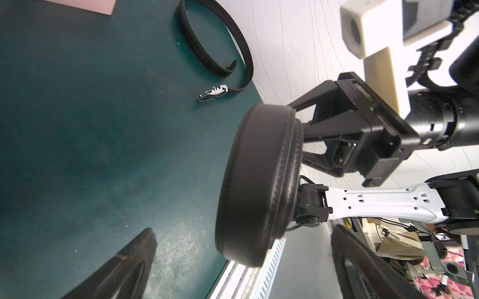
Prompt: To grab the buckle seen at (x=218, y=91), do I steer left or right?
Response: Left.

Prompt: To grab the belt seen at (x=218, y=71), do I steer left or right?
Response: Left.

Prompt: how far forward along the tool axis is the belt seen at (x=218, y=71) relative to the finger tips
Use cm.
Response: Approx. 43.1 cm.

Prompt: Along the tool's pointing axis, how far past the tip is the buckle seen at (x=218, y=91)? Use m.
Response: Approx. 0.353 m.

